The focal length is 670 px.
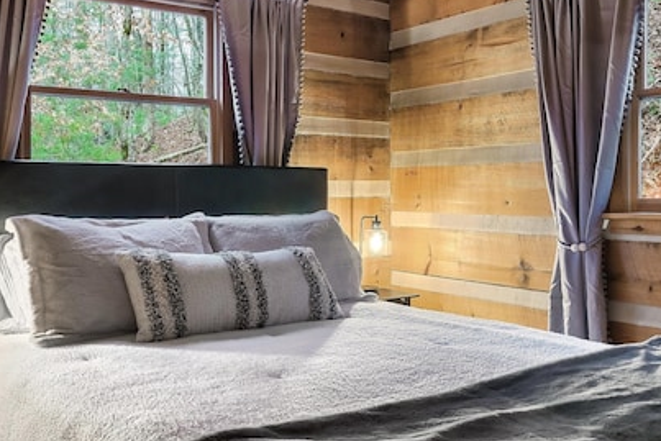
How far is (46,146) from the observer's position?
2.92 m

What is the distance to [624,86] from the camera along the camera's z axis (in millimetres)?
2872

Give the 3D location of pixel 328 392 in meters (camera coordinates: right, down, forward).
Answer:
(0.00, 0.41, 1.58)

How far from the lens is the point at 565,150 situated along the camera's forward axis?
3058 millimetres

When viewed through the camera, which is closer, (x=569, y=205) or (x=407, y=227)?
(x=569, y=205)

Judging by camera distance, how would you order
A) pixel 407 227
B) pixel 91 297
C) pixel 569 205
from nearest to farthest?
pixel 91 297 < pixel 569 205 < pixel 407 227

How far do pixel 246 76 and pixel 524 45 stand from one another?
1.40m

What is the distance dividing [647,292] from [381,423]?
6.61 feet

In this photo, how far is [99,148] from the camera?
3.06 m

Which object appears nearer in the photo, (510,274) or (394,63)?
(510,274)

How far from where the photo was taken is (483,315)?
141 inches

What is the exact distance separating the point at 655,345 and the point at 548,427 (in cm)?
88

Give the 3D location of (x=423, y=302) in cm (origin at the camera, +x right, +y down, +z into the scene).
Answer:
(55, 48, 394)

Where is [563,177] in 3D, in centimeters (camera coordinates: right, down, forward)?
(104, -19, 304)

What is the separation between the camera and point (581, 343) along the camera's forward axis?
2.13 m

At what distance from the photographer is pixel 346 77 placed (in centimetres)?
396

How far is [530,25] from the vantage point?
3.25 m

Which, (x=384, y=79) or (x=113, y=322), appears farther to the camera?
(x=384, y=79)

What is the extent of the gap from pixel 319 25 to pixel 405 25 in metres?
0.57

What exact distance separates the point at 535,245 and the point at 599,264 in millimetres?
421

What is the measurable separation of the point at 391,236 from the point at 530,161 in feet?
3.58

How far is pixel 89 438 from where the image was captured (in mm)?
1399

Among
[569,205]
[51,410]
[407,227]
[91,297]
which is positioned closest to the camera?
[51,410]
